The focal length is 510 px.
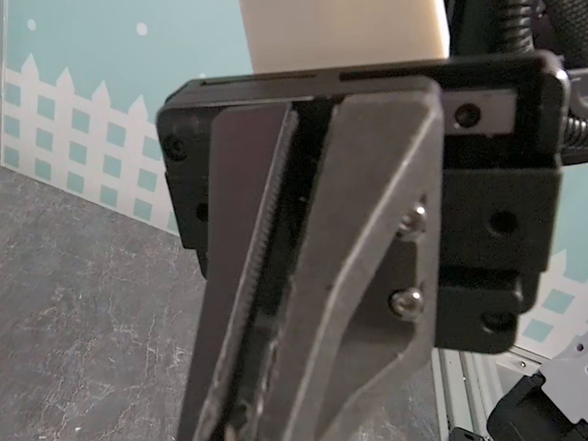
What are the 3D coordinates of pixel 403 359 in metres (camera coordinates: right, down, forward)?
(0.025, 0.030, 0.121)

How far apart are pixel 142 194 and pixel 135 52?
0.199m

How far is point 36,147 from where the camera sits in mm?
776

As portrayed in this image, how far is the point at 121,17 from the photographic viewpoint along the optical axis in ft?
2.232

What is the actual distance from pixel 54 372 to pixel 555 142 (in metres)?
0.470

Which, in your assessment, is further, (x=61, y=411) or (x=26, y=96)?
(x=26, y=96)

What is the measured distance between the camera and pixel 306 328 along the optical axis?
83 millimetres

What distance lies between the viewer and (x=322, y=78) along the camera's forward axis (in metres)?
0.126

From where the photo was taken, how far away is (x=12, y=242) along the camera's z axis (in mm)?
602

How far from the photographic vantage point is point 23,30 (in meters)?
0.707

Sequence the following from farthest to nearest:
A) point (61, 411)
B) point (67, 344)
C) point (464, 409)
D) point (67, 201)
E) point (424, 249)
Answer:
point (67, 201) > point (464, 409) > point (67, 344) > point (61, 411) > point (424, 249)

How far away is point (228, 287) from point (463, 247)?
71 millimetres

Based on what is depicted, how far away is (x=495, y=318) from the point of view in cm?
13.9

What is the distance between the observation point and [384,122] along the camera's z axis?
10.5 cm

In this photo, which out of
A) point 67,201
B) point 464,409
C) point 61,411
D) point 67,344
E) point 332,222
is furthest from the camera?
point 67,201

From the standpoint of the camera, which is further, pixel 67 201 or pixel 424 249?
pixel 67 201

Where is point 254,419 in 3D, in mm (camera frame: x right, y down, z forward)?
(-6, 28, 76)

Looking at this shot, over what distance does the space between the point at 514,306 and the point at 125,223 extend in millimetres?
660

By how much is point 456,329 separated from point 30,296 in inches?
20.52

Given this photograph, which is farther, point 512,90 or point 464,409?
point 464,409

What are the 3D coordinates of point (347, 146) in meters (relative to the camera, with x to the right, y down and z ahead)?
(0.010, -0.013, 0.103)

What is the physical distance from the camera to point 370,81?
12.2 centimetres

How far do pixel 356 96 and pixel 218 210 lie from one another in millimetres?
37
